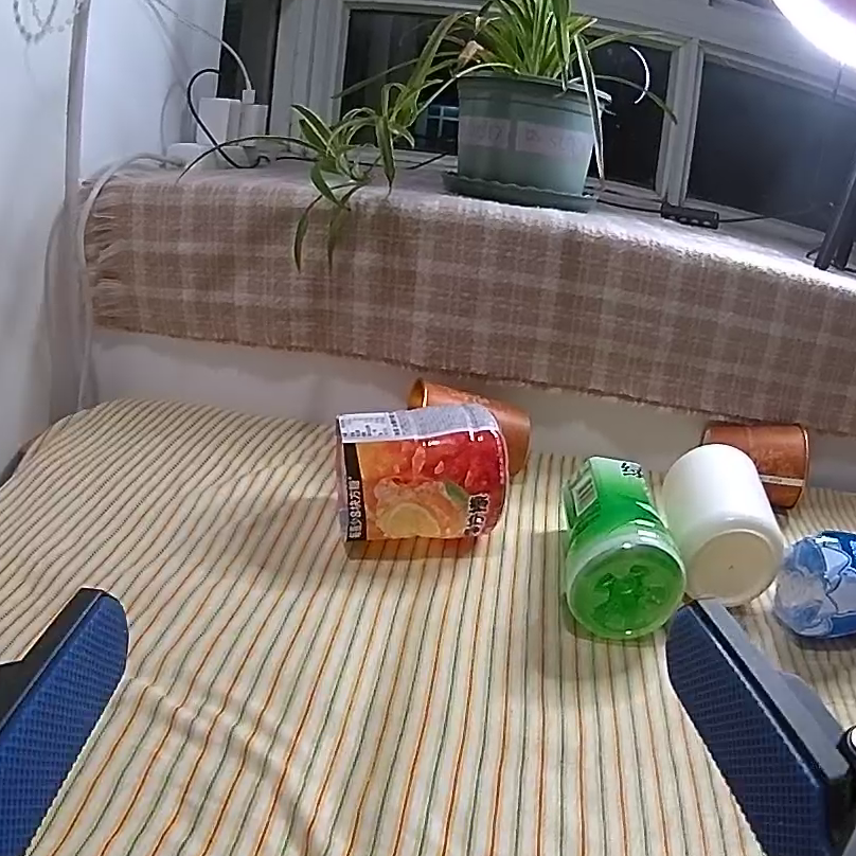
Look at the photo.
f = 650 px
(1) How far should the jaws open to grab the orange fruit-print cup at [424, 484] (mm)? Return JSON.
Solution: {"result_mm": 99}
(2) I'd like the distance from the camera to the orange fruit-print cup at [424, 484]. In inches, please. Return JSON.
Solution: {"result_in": 14.5}
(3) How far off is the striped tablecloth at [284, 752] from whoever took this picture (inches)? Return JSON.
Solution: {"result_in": 9.9}
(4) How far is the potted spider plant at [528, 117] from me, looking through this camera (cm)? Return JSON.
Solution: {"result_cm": 51.8}
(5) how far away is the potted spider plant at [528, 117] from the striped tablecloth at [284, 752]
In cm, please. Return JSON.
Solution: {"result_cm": 51.2}
